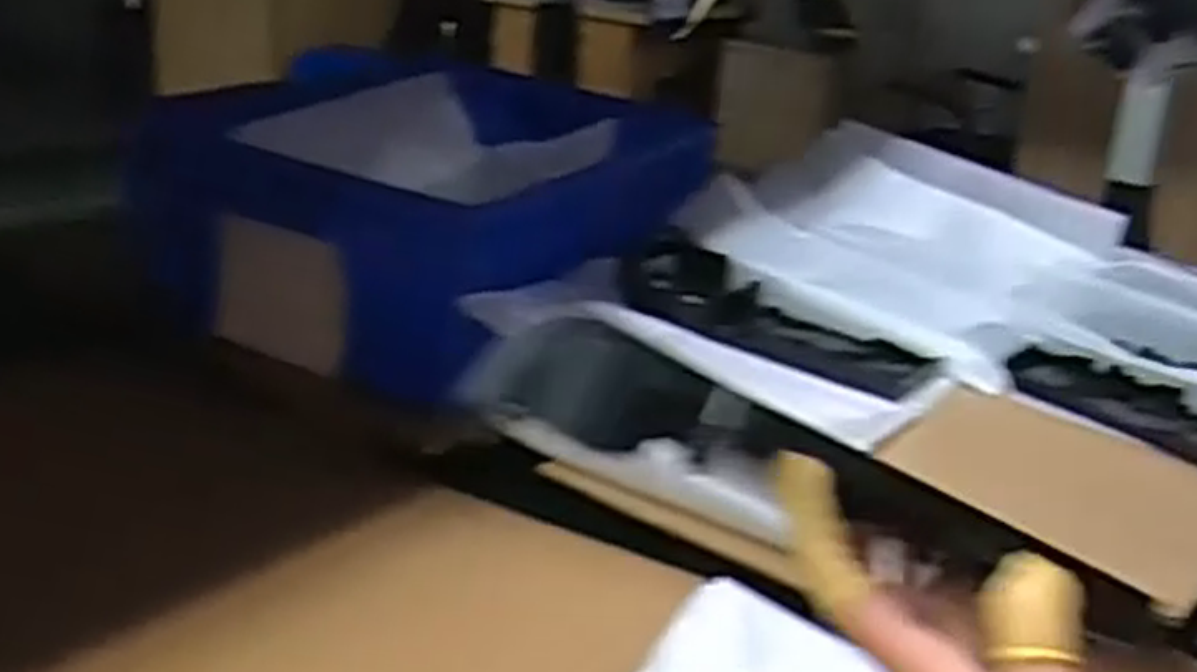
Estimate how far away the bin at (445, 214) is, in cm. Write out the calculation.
Endpoints: (144, 116), (657, 226)
True size: about 37.6 cm
Size in the image = sqrt((657 - 144)^2 + (226 - 116)^2) = 525 px
Focal length: about 1260 px
Distance from the camera = focal length * true size / size in the image = 1260 * 37.6 / 525 = 90.2 cm
